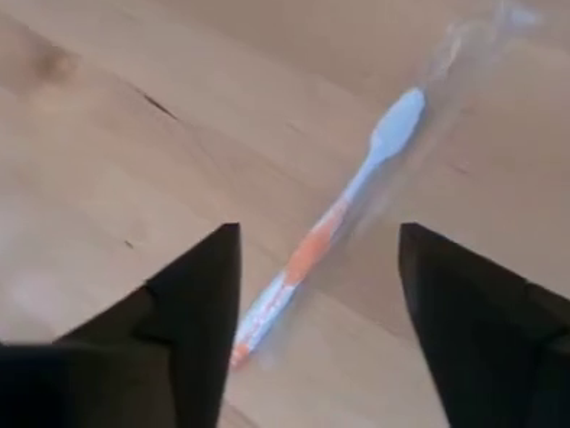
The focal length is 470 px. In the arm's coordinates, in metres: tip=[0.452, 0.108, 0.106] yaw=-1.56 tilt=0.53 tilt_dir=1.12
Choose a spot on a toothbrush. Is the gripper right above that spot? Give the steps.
Toothbrush: at (394, 130)
Going straight down, the gripper lands at: (421, 178)
Offset right in the image ~ -0.009 m
Offset up in the image ~ 0.021 m
Image right, in the arm's axes = (cos(yaw), sin(yaw)) = (cos(-1.56), sin(-1.56)) = (0.011, -1.000)
Image up, in the arm's axes = (-sin(yaw), cos(yaw)) = (1.000, 0.011)
Move = offset right * image right + offset up * image up = -0.009 * (0.011, -1.000) + 0.021 * (1.000, 0.011) = (0.021, 0.009) m
New position = tip + move = (0.452, 0.108) + (0.021, 0.009) = (0.473, 0.117) m
Distance to move = sqrt(0.021**2 + 0.009**2) = 0.023 m
Lined up (within 0.02 m)? 0.023 >= 0.02, so no
